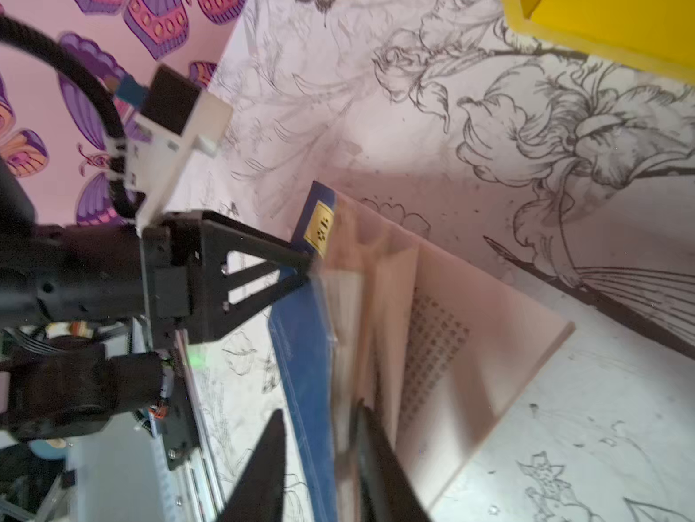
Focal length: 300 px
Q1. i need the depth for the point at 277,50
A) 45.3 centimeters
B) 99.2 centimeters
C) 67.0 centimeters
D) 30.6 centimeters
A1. D) 30.6 centimeters

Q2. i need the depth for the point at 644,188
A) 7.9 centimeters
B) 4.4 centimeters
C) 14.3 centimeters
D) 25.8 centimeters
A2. C) 14.3 centimeters

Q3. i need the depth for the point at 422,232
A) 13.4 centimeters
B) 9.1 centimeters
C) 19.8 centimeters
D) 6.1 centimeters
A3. C) 19.8 centimeters

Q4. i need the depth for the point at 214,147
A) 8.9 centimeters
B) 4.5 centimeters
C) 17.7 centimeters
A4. C) 17.7 centimeters

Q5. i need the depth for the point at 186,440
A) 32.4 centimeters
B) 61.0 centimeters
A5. A) 32.4 centimeters

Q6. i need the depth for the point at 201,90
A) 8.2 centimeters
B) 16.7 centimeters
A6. B) 16.7 centimeters

